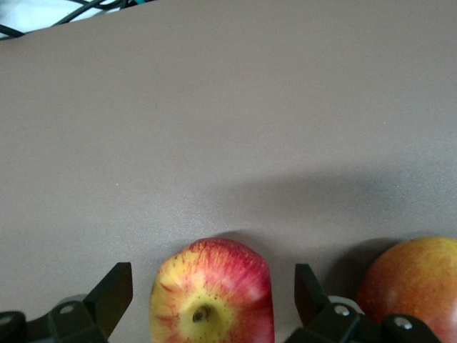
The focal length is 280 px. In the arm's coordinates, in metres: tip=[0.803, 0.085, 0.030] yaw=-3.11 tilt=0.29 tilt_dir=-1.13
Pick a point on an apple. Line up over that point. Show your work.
Apple: pixel (212, 293)
Spot straight below the gripper: (213, 279)
Error right in the picture ≈ 0.005 m
Error up in the picture ≈ 0.000 m
Picture right, in the arm's axes = (cos(yaw), sin(yaw)) = (cos(-3.11), sin(-3.11)) = (-1.000, -0.032)
Picture up, in the arm's axes = (-sin(yaw), cos(yaw)) = (0.032, -1.000)
Move = error right · picture right + error up · picture up = 0.005 · (-1.000, -0.032) + 0.000 · (0.032, -1.000) = (-0.005, 0.000) m
New position = tip + move = (0.803, 0.085) + (-0.005, 0.000) = (0.798, 0.085) m
Distance to move = √((-0.005)² + 0.000²) = 0.005 m
Already lined up (within 0.02 m)? 0.005 < 0.02, so yes
